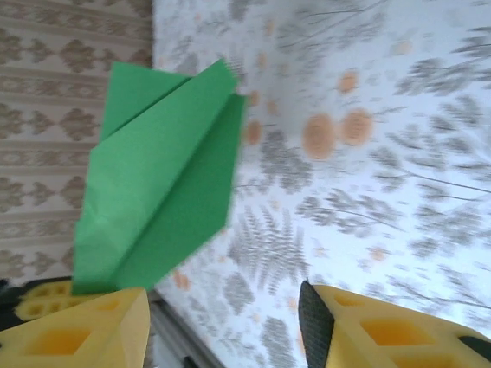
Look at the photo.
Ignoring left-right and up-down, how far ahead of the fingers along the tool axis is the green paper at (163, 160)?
120 millimeters.
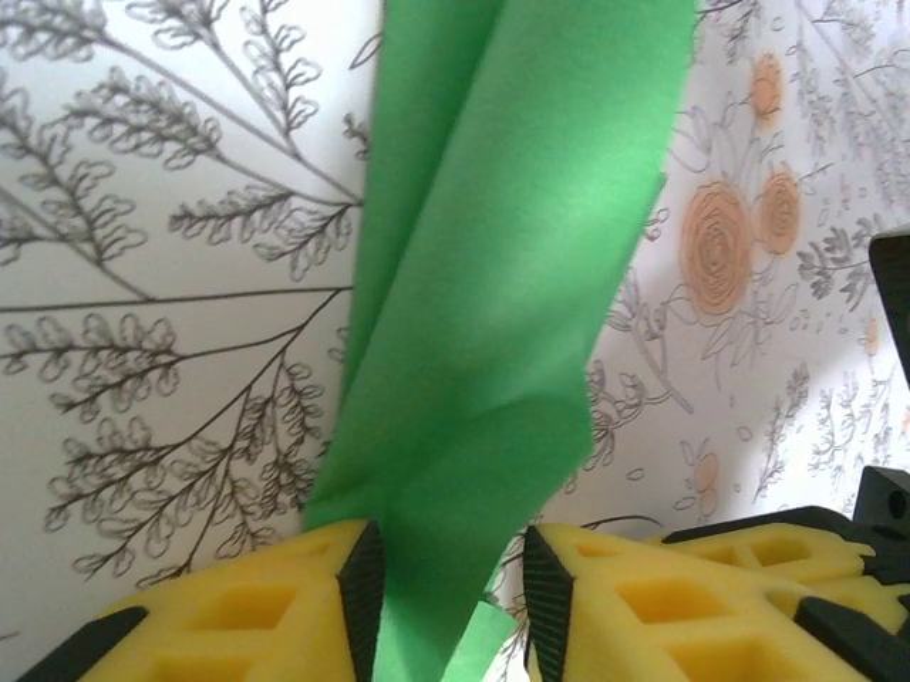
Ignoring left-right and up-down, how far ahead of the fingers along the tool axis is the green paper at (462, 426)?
9 millimeters.
